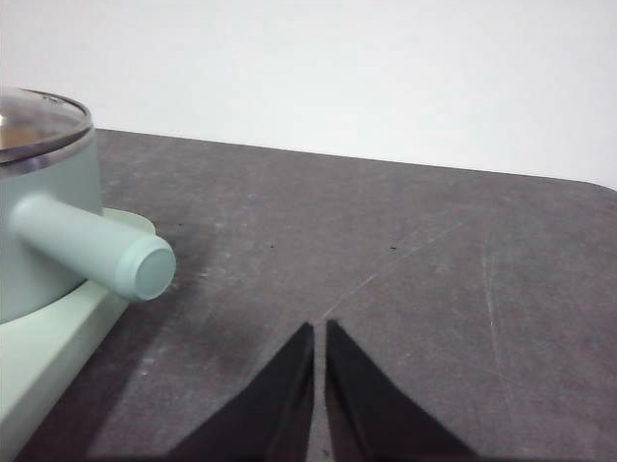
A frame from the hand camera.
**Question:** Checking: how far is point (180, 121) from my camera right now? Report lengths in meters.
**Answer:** 0.731 m

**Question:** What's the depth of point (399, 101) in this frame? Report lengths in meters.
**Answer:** 0.685 m

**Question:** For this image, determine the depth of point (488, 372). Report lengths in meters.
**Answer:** 0.319 m

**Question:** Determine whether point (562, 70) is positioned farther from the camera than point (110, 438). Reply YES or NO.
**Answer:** YES

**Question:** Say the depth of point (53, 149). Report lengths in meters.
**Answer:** 0.235 m

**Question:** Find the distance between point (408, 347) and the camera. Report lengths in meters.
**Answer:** 0.335 m

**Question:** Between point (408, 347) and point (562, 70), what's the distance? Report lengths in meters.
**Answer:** 0.533 m

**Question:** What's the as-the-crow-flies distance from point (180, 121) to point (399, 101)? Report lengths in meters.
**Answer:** 0.353 m

